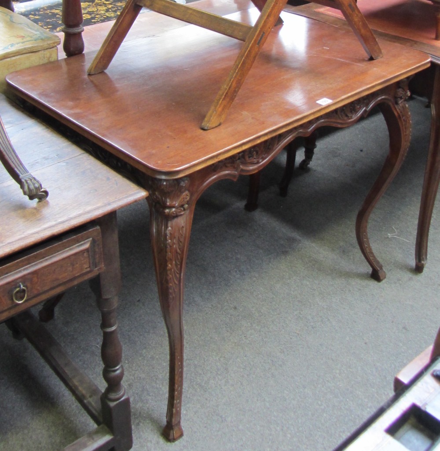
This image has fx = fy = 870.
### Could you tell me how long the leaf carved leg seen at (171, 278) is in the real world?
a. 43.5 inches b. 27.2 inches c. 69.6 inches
b.

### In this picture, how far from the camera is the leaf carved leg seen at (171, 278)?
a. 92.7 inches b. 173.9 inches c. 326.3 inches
a.

